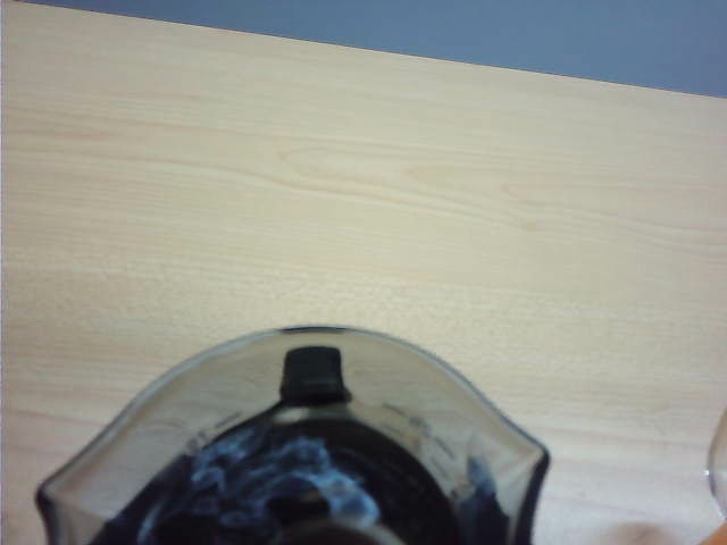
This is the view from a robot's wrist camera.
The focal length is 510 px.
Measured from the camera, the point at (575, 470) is 15 cm away.
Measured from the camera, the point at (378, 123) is 30 cm away.
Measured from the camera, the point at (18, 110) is 26 cm away.
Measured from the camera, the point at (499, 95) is 37 cm away.
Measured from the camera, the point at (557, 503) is 14 cm away.
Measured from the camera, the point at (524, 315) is 19 cm away.
